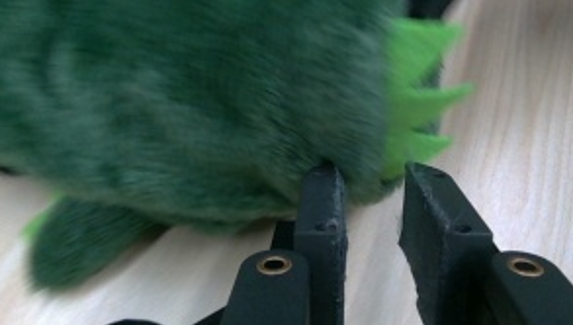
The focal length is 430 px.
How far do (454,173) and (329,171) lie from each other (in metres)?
0.09

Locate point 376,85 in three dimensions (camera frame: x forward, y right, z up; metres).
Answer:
(0.090, 0.019, 0.017)

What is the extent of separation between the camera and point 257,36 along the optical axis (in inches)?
3.98

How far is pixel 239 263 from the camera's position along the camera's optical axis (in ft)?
0.48

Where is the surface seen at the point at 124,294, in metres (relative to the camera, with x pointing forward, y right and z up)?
(0.141, -0.051, -0.042)

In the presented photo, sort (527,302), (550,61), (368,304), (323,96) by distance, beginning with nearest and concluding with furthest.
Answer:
1. (527,302)
2. (323,96)
3. (368,304)
4. (550,61)

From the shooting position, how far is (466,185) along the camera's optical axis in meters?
0.16

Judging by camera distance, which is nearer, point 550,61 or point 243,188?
point 243,188

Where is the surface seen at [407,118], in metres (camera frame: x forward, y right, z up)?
(0.086, 0.025, 0.009)

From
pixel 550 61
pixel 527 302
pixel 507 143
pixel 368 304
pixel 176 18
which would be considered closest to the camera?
pixel 527 302

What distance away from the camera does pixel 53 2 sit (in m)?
0.12

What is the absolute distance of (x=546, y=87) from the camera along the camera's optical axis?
0.604ft

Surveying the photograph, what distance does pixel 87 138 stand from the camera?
0.12 meters

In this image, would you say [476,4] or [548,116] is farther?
[476,4]

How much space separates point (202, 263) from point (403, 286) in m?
0.07

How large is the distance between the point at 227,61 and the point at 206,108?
1.3 centimetres

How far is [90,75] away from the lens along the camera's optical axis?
12.1cm

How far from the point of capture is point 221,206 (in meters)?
0.11

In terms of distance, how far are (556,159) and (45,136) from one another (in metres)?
0.18

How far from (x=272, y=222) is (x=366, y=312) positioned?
0.04m

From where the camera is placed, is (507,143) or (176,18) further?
(507,143)

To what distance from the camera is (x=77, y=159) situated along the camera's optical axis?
0.409 feet

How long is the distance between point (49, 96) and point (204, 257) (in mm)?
66
